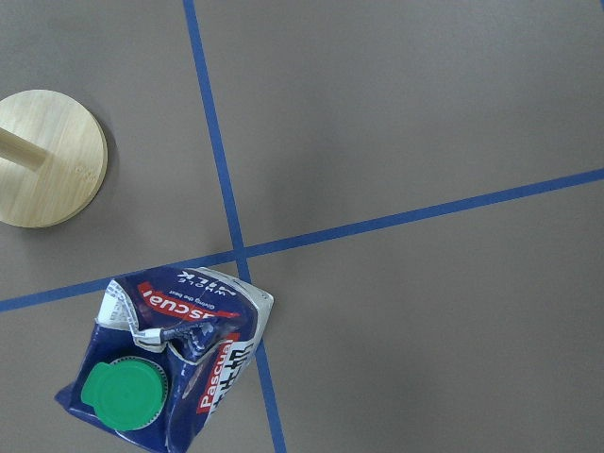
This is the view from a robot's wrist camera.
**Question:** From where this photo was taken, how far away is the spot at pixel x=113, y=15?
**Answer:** About 42.2 cm

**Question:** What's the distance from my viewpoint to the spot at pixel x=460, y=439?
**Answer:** About 38.4 cm

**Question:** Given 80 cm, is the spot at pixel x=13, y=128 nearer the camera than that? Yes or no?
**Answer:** Yes

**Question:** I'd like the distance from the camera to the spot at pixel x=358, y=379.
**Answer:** About 38.9 cm

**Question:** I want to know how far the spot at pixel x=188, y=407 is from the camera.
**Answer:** About 22.5 cm

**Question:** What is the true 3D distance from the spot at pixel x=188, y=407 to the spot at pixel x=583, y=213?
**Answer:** About 38.0 cm

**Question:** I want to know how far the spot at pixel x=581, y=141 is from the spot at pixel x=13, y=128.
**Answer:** About 52.5 cm

